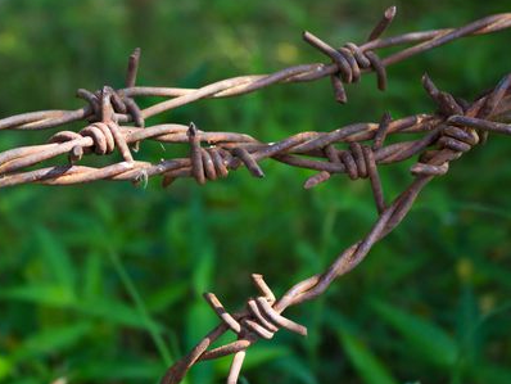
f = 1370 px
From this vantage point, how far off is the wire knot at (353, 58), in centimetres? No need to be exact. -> 52 cm
